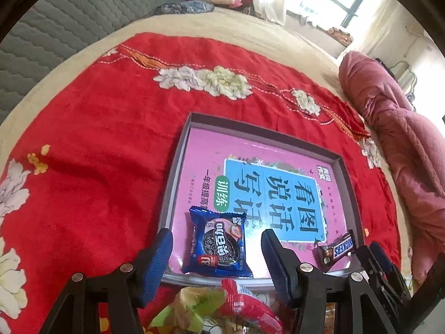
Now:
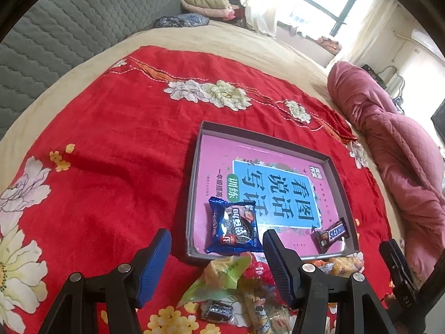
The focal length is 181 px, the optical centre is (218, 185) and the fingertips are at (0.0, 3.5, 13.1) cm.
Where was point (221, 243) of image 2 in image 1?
[199, 264]
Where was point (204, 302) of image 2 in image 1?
[177, 327]
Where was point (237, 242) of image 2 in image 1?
[218, 265]
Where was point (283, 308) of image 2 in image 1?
out of view
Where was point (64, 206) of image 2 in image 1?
[40, 213]
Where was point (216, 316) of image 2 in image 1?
out of view
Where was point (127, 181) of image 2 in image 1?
[103, 185]
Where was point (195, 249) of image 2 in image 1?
[169, 268]
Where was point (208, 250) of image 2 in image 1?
[185, 270]
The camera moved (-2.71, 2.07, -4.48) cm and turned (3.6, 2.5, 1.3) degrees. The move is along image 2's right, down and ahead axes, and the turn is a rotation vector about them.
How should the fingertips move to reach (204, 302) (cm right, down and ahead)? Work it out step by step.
Match in image 1: (177, 327)
Lens distortion: too large to triangulate
Depth by eye: about 17.5 cm
Right of the camera: about -1.6 cm
Down from the camera: about 13.4 cm
Offset = (right, down, depth) - fingertips = (-1.6, 13.4, 17.5) - (0.0, 3.5, 13.1) = (-1.6, 9.9, 4.4) cm
Between the fingers? no
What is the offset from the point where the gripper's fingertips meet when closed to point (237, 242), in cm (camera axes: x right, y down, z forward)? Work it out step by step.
Match in image 1: (218, 265)
Lens distortion: small
With the camera's turn undone = (218, 265) rotated by (-3.6, -2.5, -1.3) degrees = (212, 279)
Parallax in y = 279 - 242 = 37 px
Pixels from centre = 279 - 185 = 94 px
Depth = (focal length * move down - pixels from centre * move ahead) / parallax = (181 * 2.07 - 94 * (-4.48)) / 37 = (374.67 - (-421.12)) / 37 = 795.79 / 37 = 21.5 cm
Right of the camera: about 2.3 cm
Down from the camera: about 7.1 cm
Offset = (right, down, depth) - fingertips = (2.3, 7.1, 21.5) - (0.0, 3.5, 13.1) = (2.3, 3.6, 8.4) cm
Between the fingers? no
